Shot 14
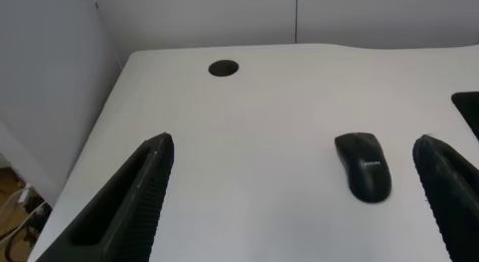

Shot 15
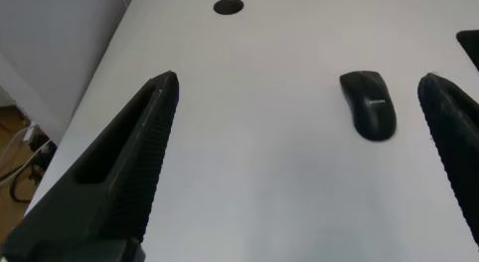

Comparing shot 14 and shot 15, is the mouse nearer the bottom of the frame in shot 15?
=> no
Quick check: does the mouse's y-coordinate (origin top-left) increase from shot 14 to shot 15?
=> no
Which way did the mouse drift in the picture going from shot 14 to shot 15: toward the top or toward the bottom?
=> toward the top
